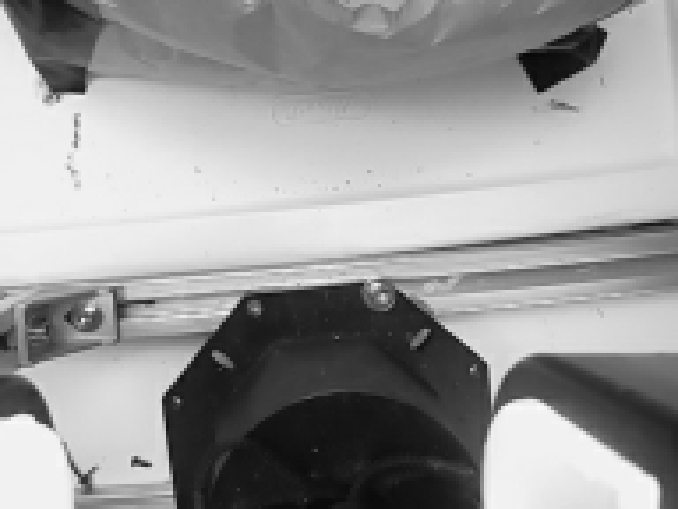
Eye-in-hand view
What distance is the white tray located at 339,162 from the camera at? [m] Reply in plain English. I'd say 0.284 m.
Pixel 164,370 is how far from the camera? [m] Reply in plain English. I'd say 0.301 m.
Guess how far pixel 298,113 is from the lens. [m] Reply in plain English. It's roughly 0.280 m from the lens.
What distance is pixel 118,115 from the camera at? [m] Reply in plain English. The depth is 0.269 m.
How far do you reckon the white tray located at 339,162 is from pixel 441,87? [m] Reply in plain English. About 0.062 m, straight-line.
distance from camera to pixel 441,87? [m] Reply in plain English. Roughly 0.287 m from the viewpoint.
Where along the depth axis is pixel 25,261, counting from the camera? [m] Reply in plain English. I'd say 0.268 m.
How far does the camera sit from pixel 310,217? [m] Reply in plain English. Maybe 0.283 m.
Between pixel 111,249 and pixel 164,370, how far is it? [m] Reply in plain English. They're about 0.072 m apart.
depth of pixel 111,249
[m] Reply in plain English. Roughly 0.273 m.
